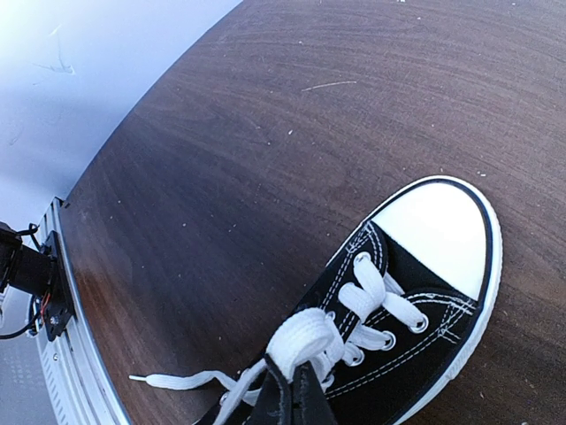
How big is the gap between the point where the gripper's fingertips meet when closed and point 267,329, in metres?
0.096

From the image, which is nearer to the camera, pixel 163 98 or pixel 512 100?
pixel 512 100

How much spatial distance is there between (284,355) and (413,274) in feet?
0.239

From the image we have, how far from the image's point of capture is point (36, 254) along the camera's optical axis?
31.1 centimetres

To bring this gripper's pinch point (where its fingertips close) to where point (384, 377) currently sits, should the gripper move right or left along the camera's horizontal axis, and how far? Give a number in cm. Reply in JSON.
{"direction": "right", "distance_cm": 4.2}

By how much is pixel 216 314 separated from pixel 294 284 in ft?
0.211

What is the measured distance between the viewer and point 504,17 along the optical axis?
21.3 centimetres

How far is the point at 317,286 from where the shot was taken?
5.73 inches

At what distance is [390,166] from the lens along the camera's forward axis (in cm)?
19.9

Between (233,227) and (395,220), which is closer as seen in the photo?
(395,220)

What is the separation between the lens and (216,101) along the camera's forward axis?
34.0cm

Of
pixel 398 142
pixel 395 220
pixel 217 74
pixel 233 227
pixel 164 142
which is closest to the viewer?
pixel 395 220

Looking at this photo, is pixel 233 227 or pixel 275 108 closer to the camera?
pixel 233 227

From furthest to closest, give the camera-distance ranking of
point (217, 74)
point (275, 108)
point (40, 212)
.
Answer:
point (40, 212), point (217, 74), point (275, 108)

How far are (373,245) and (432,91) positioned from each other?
15.6cm

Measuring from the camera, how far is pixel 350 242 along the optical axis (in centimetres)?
14.8

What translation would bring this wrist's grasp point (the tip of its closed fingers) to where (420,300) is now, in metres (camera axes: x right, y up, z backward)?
(0.057, 0.015, -0.028)

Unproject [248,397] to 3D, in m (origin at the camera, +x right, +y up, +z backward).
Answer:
(-0.018, -0.086, -0.119)

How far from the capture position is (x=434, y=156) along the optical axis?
0.616ft

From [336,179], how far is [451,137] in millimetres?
90

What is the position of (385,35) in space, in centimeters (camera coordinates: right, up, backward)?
(10.3, 18.3, -26.8)

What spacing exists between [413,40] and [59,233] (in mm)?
563

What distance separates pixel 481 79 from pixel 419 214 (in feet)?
0.521

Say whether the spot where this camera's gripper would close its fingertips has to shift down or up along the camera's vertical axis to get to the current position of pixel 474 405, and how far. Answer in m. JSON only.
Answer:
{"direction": "down", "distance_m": 0.047}

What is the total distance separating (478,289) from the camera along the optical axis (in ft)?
0.375

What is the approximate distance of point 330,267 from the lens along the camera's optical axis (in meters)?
0.147

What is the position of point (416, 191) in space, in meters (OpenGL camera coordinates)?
(0.065, 0.010, -0.142)
